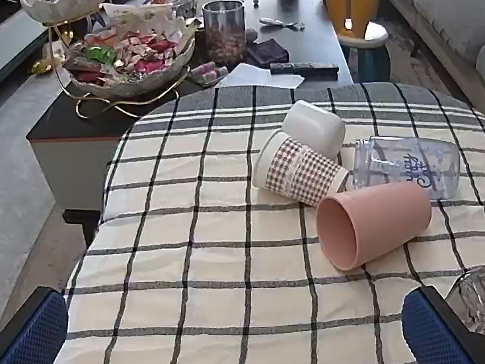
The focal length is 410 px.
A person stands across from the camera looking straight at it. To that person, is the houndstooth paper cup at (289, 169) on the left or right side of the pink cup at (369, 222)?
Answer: Right.
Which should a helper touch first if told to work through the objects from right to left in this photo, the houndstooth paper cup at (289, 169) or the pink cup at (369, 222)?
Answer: The pink cup.
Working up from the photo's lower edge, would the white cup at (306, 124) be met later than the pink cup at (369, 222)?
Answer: Yes.
